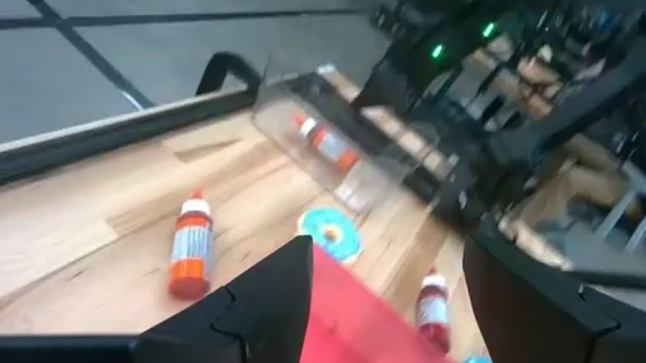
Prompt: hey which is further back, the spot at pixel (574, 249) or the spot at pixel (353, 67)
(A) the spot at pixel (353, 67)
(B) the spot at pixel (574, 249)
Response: A

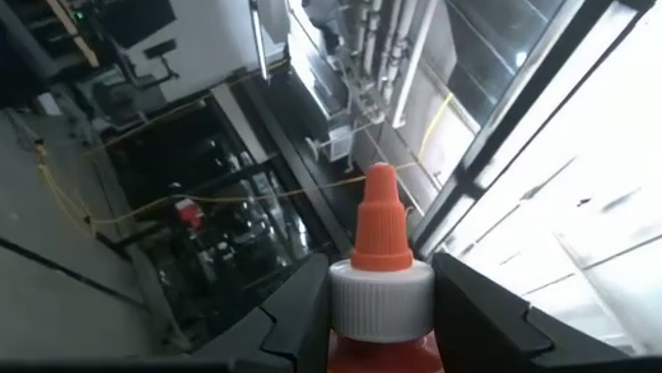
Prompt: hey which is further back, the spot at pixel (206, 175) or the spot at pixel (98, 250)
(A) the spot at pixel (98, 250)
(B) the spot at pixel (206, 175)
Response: B

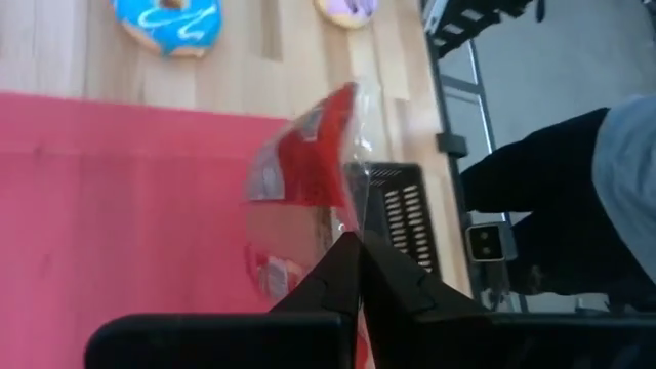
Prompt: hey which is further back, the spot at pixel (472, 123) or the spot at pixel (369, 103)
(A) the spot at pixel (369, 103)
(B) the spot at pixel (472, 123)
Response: B

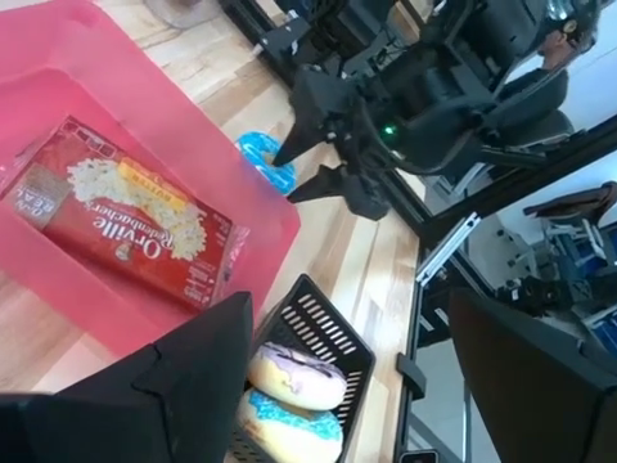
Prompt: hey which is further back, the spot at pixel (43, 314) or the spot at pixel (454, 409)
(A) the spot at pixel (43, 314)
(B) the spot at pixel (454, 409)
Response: B

